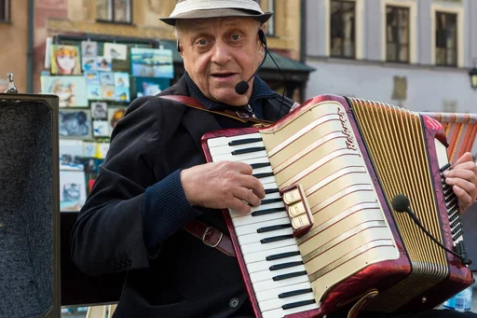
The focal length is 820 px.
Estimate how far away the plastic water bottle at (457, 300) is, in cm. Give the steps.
Edges: (443, 306), (472, 289)
Real size ≈ 13.3 cm
Apparent size = √((472 − 443)² + (306 − 289)²) = 34 px
Distance from the camera = focal length × real size ÷ apparent size = 820 × 13.3 ÷ 34 = 320.8 cm
